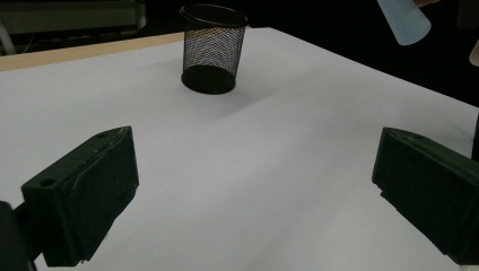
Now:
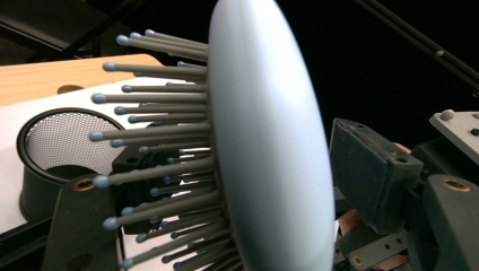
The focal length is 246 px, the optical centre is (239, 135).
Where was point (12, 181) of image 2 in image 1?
[175, 72]
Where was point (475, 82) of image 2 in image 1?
out of view
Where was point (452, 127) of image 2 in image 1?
out of view
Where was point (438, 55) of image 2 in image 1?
out of view
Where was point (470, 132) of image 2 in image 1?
out of view
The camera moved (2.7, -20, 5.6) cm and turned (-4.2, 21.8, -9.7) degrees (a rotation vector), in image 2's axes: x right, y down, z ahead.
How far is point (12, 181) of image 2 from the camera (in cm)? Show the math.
Match in image 1: (175, 72)
Lens distortion: small
Corrected for the turn = (175, 72) rotated by (4.2, -21.8, 9.7) degrees = (72, 17)
Shift in y = 17 - 181 = -164 px
Pixels from centre = 17 - 135 = -118 px
Depth = (focal length × move down - pixels from centre × move ahead) / shift = (246 × (-20) - (-118) × 5.6) / (-164) = (-4920 - (-660.8)) / (-164) = -4259.2 / (-164) = 26.0 cm
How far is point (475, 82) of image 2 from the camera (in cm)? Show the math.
Match in image 1: out of view, so can't triangulate
Depth ≈ 85.1 cm
